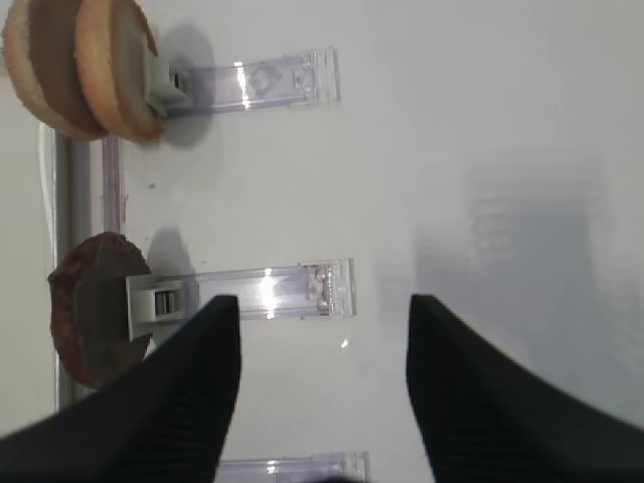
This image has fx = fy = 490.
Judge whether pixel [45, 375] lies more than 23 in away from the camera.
No.
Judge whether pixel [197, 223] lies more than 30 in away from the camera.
No.
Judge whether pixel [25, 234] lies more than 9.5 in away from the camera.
Yes.
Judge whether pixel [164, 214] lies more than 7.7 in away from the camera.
Yes.
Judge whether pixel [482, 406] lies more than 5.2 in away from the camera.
No.
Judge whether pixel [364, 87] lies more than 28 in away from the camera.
No.
